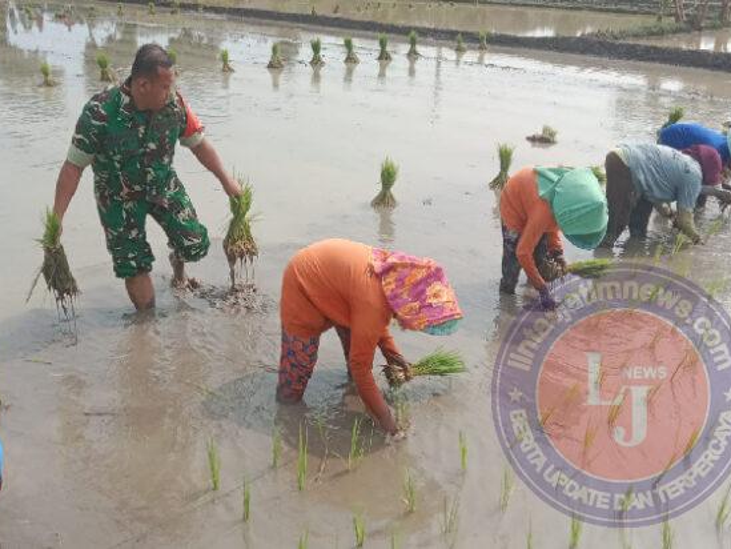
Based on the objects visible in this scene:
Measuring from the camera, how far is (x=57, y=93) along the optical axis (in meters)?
10.2

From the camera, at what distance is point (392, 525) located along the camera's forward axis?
101 inches

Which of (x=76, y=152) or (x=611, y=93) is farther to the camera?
(x=611, y=93)

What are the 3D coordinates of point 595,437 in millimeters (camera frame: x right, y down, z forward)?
(1007, 715, 3105)

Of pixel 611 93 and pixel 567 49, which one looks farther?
pixel 567 49

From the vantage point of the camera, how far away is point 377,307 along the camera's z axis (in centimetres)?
258

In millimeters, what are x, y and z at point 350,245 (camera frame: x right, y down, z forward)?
(-60, -115, 2803)

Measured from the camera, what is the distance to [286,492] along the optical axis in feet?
8.90

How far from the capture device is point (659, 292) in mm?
4552

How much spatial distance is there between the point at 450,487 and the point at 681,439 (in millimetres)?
1093

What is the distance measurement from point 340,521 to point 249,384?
1037 millimetres

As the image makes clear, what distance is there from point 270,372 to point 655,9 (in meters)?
25.8

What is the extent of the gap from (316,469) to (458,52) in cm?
1636

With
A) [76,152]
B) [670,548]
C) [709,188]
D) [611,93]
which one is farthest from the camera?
[611,93]

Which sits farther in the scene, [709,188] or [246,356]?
[709,188]

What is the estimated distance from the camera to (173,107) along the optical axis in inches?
139

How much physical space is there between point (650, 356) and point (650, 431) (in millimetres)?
701

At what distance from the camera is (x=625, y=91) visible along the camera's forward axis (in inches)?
502

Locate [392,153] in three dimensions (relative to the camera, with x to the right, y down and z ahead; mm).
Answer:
(289, -1318, 7669)

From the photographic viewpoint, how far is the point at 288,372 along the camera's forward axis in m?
3.13

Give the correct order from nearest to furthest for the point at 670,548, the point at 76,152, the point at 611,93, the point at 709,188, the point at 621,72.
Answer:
the point at 670,548, the point at 76,152, the point at 709,188, the point at 611,93, the point at 621,72

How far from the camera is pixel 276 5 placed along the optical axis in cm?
2793

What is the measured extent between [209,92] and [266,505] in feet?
30.6
